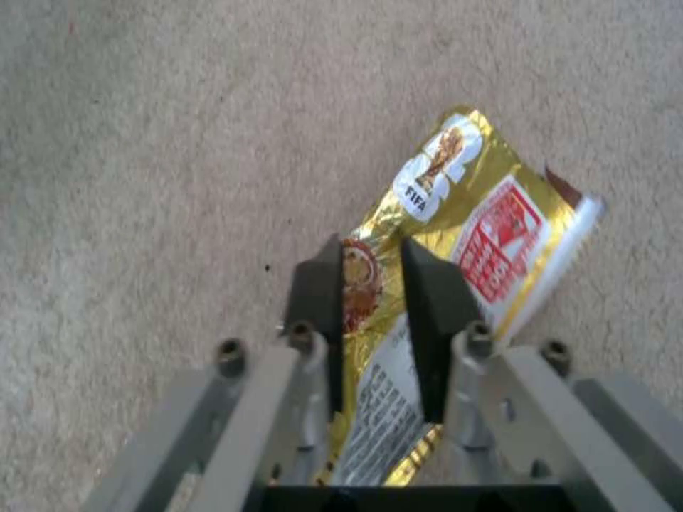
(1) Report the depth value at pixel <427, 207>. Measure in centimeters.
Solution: 13.5 cm
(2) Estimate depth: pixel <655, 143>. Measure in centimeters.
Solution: 16.4 cm
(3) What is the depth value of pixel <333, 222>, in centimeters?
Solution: 16.2 cm
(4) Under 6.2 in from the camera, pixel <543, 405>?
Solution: yes
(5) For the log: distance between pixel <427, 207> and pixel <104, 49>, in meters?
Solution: 0.164 m
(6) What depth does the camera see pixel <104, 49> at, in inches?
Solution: 6.6 in
